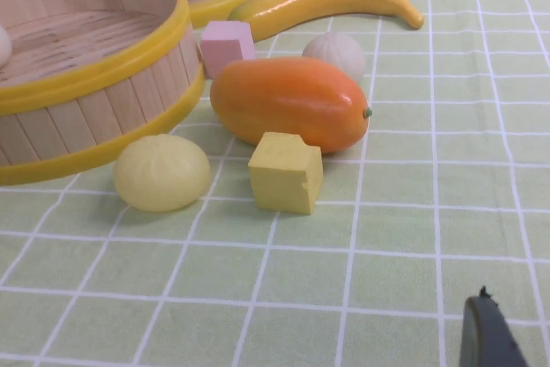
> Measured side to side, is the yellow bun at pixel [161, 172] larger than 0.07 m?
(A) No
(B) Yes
(A) No
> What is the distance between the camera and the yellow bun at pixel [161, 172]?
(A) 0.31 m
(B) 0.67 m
(A) 0.31 m
